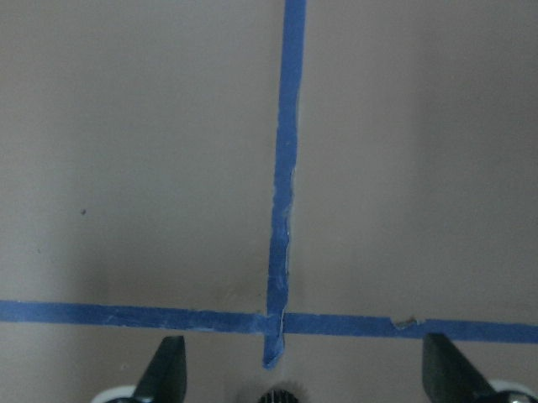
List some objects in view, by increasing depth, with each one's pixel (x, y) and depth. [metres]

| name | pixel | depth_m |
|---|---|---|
| blue tape | [18, 311] | 0.184 |
| blue tape | [313, 324] | 0.186 |
| blue tape | [278, 345] | 0.186 |

